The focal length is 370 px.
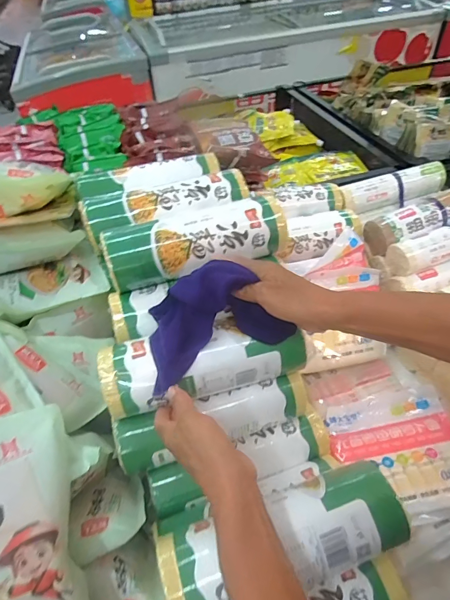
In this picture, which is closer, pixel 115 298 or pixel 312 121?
pixel 115 298

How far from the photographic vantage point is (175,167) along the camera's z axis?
639 millimetres

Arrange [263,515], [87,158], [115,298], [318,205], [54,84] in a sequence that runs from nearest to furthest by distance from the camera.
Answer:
[263,515] → [115,298] → [318,205] → [87,158] → [54,84]

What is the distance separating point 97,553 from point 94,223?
0.392 m

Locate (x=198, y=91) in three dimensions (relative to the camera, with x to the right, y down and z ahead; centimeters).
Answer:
(-16.6, -129.0, 232.0)

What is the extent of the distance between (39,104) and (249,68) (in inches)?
50.39

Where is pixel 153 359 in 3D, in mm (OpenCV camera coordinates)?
(-80, 67, 418)

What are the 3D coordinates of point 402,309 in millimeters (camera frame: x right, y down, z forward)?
(161, 9, 339)

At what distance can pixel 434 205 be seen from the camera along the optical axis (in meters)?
0.693

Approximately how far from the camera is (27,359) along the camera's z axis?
457 millimetres

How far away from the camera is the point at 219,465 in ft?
1.002

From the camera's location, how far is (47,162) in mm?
798

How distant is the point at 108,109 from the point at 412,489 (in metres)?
1.057

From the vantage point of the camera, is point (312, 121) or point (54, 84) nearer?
point (312, 121)

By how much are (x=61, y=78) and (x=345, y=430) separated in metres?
2.524

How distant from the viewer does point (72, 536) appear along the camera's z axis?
39.2cm

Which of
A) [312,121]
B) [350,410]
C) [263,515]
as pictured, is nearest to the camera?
[263,515]

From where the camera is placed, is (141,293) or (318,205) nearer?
(141,293)

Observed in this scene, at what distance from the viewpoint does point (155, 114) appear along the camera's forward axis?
3.353ft

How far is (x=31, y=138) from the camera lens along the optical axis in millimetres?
880

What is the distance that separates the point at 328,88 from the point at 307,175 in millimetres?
573

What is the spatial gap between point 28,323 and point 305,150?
1046 millimetres

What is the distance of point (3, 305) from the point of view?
0.496m
